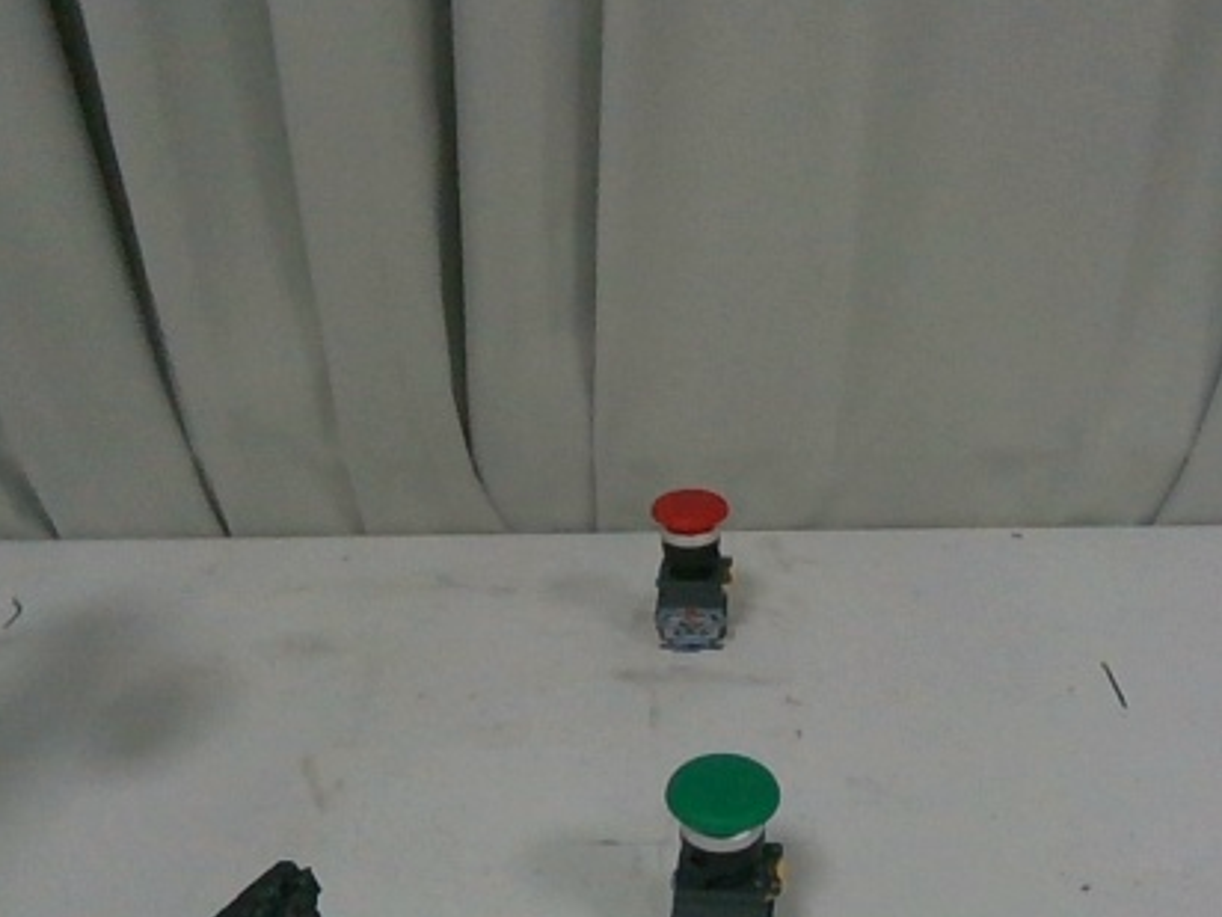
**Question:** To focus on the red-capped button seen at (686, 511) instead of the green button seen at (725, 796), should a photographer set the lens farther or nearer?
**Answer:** farther

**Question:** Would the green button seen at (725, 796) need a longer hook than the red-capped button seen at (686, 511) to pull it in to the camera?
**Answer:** no

